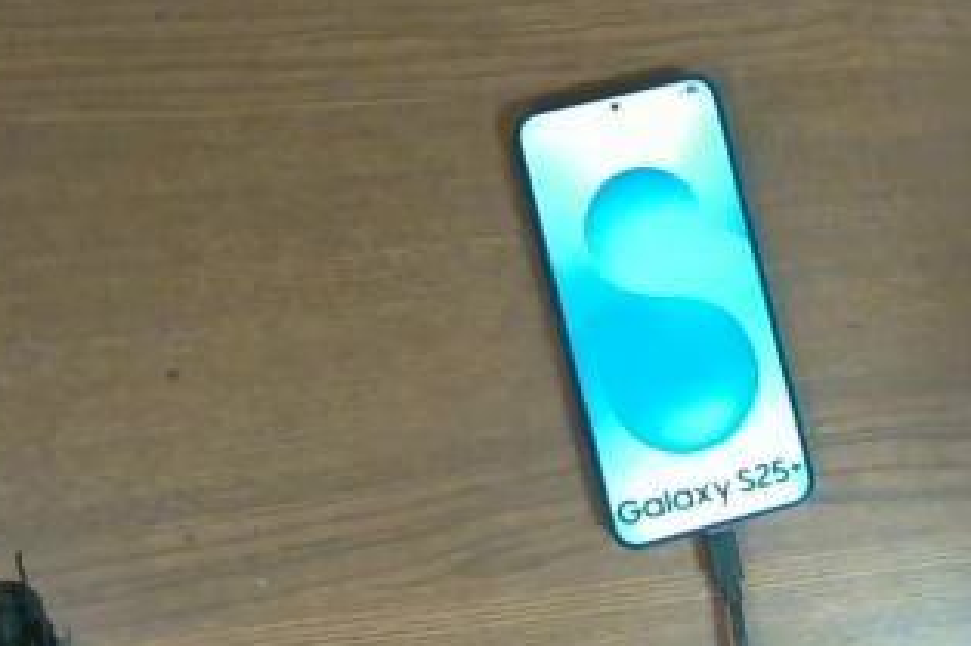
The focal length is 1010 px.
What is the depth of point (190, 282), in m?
0.348
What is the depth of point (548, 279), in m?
0.360
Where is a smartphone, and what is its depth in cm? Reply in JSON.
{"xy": [629, 168], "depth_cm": 35.8}
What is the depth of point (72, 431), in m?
0.341
